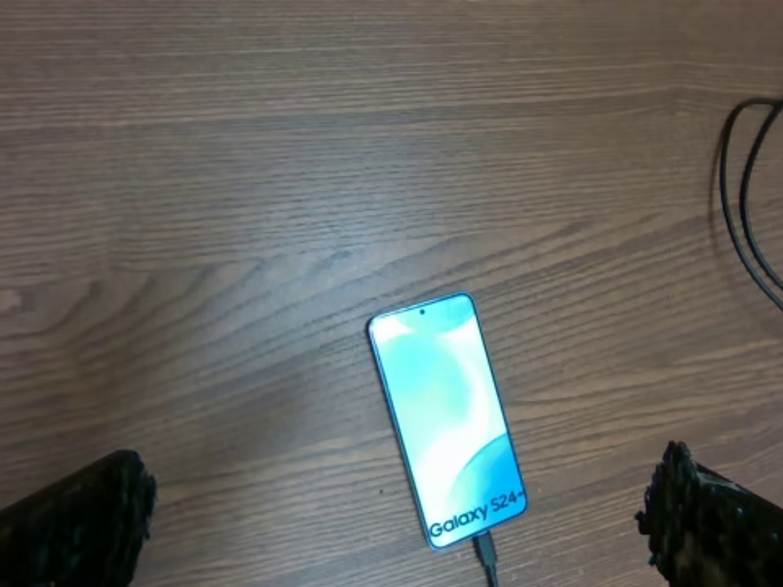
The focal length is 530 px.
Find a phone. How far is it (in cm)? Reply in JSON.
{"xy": [426, 336], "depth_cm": 35.1}
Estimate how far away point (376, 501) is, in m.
0.343
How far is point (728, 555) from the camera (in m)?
0.077
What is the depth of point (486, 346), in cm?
36.4
